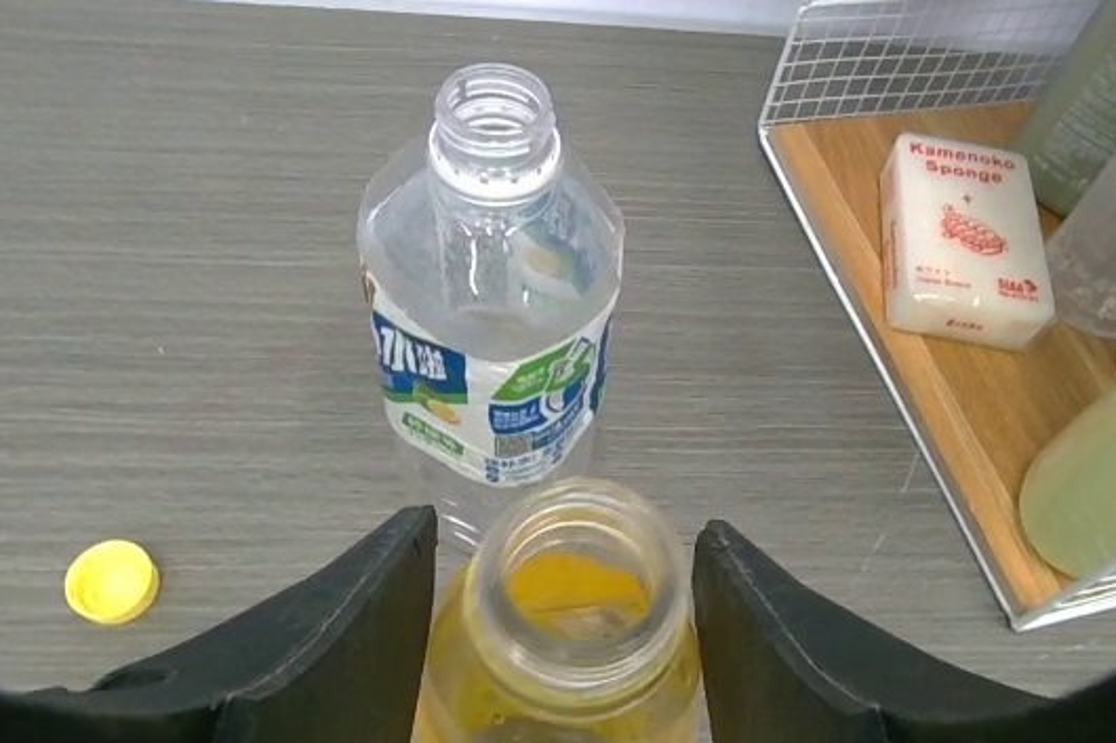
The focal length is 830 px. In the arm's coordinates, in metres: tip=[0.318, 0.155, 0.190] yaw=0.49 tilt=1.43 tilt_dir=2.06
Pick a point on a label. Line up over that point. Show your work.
Label: pixel (500, 422)
Spot straight below the gripper: (560, 536)
Error right in the image ~ -0.017 m
Error up in the image ~ 0.060 m
Image right, in the arm's axes = (cos(yaw), sin(yaw)) = (cos(0.49), sin(0.49)) = (0.882, 0.471)
Image up, in the arm's axes = (-sin(yaw), cos(yaw)) = (-0.471, 0.882)
Move = error right * image right + error up * image up = -0.017 * (0.882, 0.471) + 0.060 * (-0.471, 0.882) = (-0.043, 0.045) m
Target = tip + move = (0.318, 0.155) + (-0.043, 0.045) = (0.275, 0.200) m
Length of the move = sqrt((-0.043)**2 + 0.045**2) = 0.062 m
Lined up before the move (within 0.02 m)? 0.062 >= 0.02, so no
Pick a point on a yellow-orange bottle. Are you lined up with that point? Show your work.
Yellow-orange bottle: pixel (561, 678)
Spot straight below the gripper: (560, 536)
Error right in the image ~ 0.000 m
Error up in the image ~ -0.030 m
Image right, in the arm's axes = (cos(yaw), sin(yaw)) = (cos(0.49), sin(0.49)) = (0.882, 0.471)
Image up, in the arm's axes = (-sin(yaw), cos(yaw)) = (-0.471, 0.882)
Move = error right * image right + error up * image up = 0.000 * (0.882, 0.471) + (-0.030) * (-0.471, 0.882) = (0.014, -0.026) m
Target = tip + move = (0.318, 0.155) + (0.014, -0.026) = (0.332, 0.129) m
Length of the move = sqrt(0.014**2 + (-0.026)**2) = 0.030 m
Lined up (within 0.02 m)? 0.030 >= 0.02, so no
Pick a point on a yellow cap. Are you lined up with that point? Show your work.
Yellow cap: pixel (112, 584)
Spot straight below the gripper: (560, 536)
Error right in the image ~ -0.166 m
Error up in the image ~ 0.051 m, after correcting for the viewing angle (in raw pixels, the point is below the landing spot)
Image right, in the arm's axes = (cos(yaw), sin(yaw)) = (cos(0.49), sin(0.49)) = (0.882, 0.471)
Image up, in the arm's axes = (-sin(yaw), cos(yaw)) = (-0.471, 0.882)
Move = error right * image right + error up * image up = -0.166 * (0.882, 0.471) + 0.051 * (-0.471, 0.882) = (-0.170, -0.033) m
Target = tip + move = (0.318, 0.155) + (-0.170, -0.033) = (0.148, 0.122) m
Length of the move = sqrt((-0.170)**2 + (-0.033)**2) = 0.173 m
Lined up (within 0.02 m)? 0.173 >= 0.02, so no
